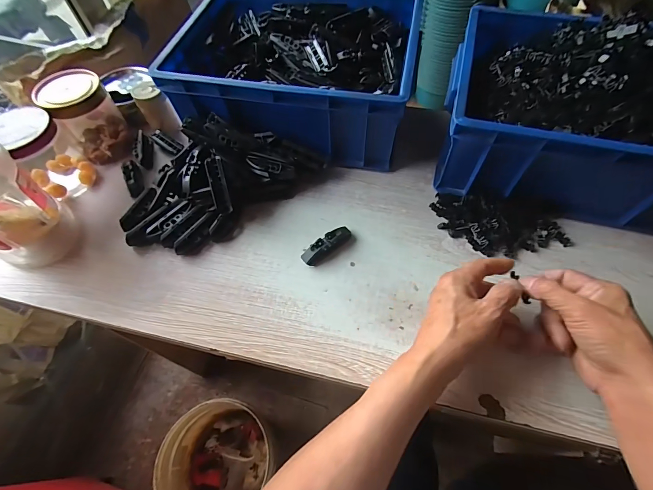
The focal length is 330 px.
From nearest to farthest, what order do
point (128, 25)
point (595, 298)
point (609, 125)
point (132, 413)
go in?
point (595, 298)
point (609, 125)
point (128, 25)
point (132, 413)

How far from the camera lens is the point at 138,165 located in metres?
0.522

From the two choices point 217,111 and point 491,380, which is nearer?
point 491,380

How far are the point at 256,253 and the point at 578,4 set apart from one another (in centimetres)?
129.9

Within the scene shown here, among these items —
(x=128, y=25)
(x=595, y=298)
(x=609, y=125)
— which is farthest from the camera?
(x=128, y=25)

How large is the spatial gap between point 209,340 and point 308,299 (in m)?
0.121

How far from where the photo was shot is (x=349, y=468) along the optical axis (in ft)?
0.864

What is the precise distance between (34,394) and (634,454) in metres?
1.332

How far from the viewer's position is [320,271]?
416mm

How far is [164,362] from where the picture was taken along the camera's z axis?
1.118m

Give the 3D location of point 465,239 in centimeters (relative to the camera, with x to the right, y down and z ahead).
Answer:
(18.1, -0.7, 43.1)

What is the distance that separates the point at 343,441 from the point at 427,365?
0.312 feet

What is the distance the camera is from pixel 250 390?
1.062 meters

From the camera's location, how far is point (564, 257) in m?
0.413

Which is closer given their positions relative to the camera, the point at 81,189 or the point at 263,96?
the point at 263,96

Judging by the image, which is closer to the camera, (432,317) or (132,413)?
(432,317)

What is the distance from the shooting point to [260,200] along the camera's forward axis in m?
0.459

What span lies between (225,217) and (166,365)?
0.906 meters

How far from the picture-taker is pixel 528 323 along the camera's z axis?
365mm

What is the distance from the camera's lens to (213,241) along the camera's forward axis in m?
0.442

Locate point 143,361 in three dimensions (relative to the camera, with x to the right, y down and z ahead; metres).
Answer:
(-0.602, 0.384, 1.090)

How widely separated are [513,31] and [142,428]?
128.1 centimetres

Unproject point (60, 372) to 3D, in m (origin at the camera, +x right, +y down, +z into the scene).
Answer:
(-0.797, 0.382, 0.991)
